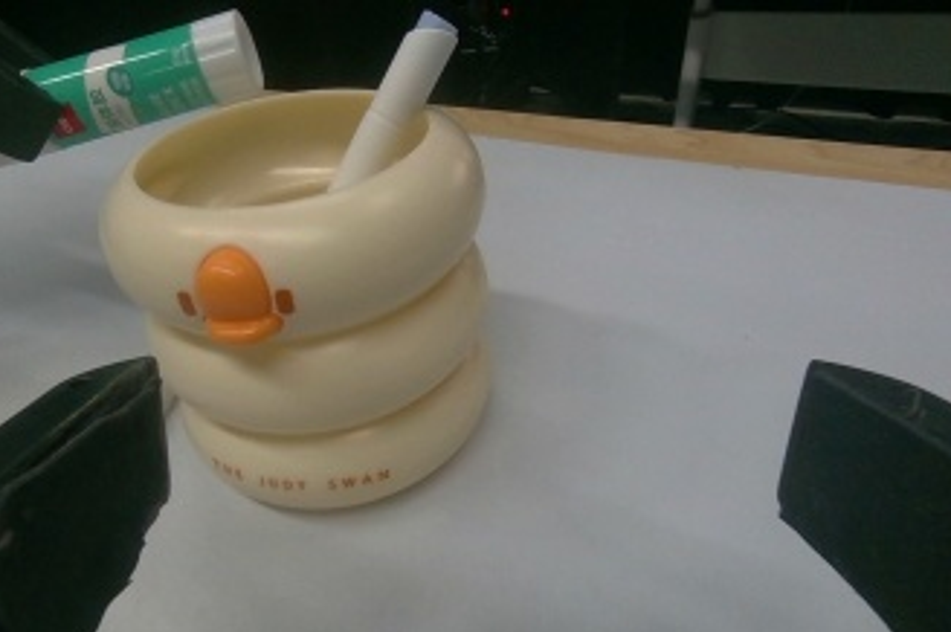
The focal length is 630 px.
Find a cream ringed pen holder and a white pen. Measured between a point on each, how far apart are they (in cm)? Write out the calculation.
Cream ringed pen holder: pixel (308, 288), depth ≈ 13.6 cm
White pen: pixel (427, 44), depth ≈ 16.1 cm
Difference in the image plane ≈ 7.0 cm
Depth difference = 16.1 - 13.6 = 2.5 cm
Total distance = √(difference in the image plane² + depth difference²) = √(7.0² + 2.5²) = 7.4 cm
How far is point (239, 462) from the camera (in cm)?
17.9
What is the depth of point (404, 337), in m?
0.16
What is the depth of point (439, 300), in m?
0.16
